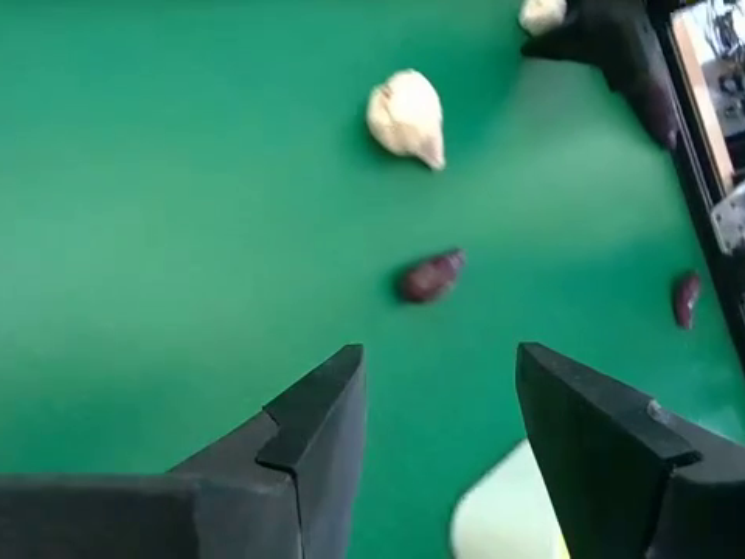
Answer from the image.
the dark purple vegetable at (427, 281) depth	29 cm.
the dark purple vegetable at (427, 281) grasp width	2 cm.
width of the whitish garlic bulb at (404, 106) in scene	4 cm.
